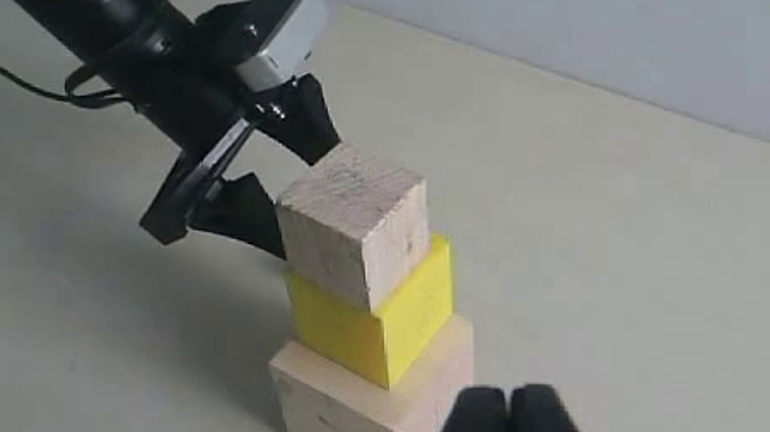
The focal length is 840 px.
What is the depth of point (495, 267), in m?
0.61
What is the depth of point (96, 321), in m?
0.58
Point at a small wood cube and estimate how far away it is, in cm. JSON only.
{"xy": [354, 214], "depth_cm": 37.1}
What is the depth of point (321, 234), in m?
0.37
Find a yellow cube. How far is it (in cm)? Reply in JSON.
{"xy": [381, 342], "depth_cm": 40.7}
